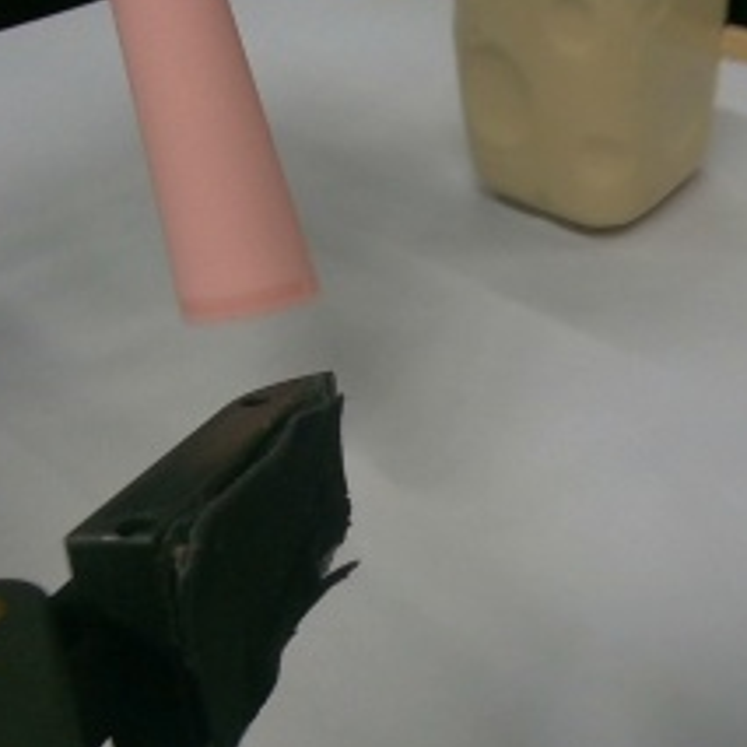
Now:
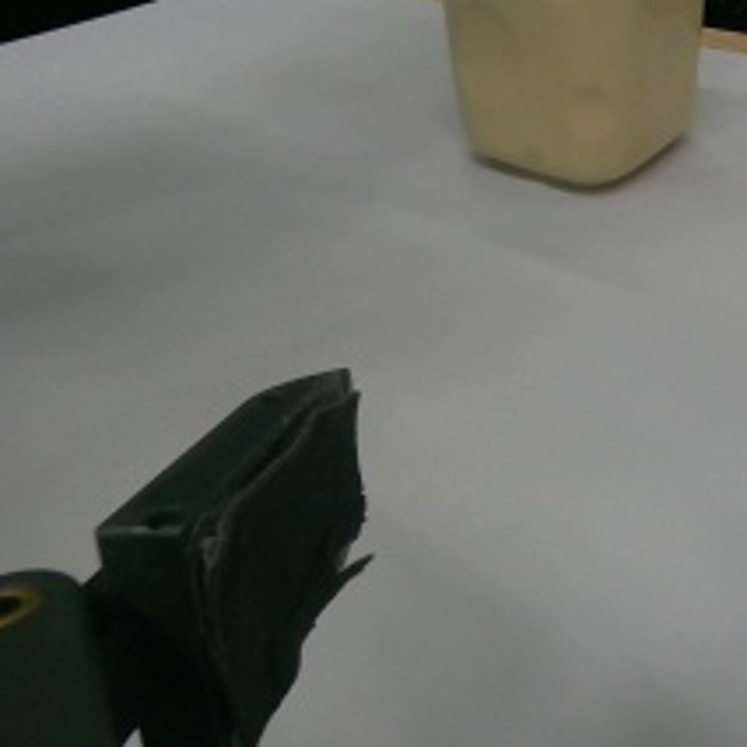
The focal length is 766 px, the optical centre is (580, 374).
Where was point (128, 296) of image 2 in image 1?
[128, 347]
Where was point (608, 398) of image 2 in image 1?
[615, 485]
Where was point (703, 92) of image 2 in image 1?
[719, 115]
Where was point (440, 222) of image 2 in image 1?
[446, 267]
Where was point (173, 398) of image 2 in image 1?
hidden
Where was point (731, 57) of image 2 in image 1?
out of view
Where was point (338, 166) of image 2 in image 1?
[341, 194]
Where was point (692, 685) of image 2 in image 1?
out of view
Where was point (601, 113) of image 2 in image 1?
[614, 162]
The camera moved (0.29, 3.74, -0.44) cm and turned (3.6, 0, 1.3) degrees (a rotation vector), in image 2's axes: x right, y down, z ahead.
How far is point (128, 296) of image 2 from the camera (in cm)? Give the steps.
Match in image 1: (128, 347)
Lens distortion: small
With the camera's turn undone = (128, 347) rotated by (-3.6, 0, -1.3) degrees = (128, 405)
Parallax in y = 405 - 296 = 109 px
Pixels from centre = 405 - 374 = 31 px
Depth = (focal length · move down - pixels from centre · move ahead) / parallax = (766 · 3.74 - 31 · (-0.44)) / 109 = (2864.84 - (-13.64)) / 109 = 2878.48 / 109 = 26.4 cm
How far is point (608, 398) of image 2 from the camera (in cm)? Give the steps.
Match in image 1: (615, 485)
Lens distortion: small
With the camera's turn undone = (615, 485) rotated by (-3.6, 0, -1.3) degrees = (618, 534)
Parallax in y = 534 - 398 = 136 px
Pixels from centre = 534 - 374 = 160 px
Depth = (focal length · move down - pixels from centre · move ahead) / parallax = (766 · 3.74 - 160 · (-0.44)) / 136 = (2864.84 - (-70.4)) / 136 = 2935.24 / 136 = 21.6 cm
